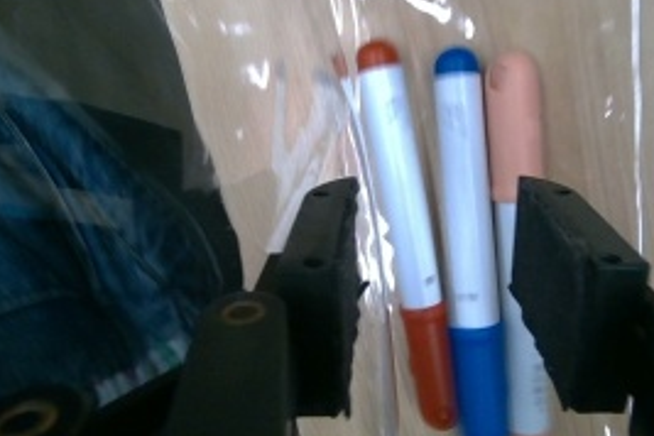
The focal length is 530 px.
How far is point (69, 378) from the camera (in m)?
0.205
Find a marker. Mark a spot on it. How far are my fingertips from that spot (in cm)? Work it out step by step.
Where the fingertips would meet: pixel (433, 214), depth ≈ 11.2 cm
Marker: pixel (390, 131), depth ≈ 17.2 cm
Ahead = object depth - fingertip depth = 17.2 - 11.2 = 6.0 cm
Right of the fingertips ≈ -0.9 cm
Down from the fingertips ≈ -2.3 cm
Distance = √(ahead² + right² + down²) = √(6.0² + (-0.9)² + (-2.3)²) = 6.5 cm
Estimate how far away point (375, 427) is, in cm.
20.3
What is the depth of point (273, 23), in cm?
18.7
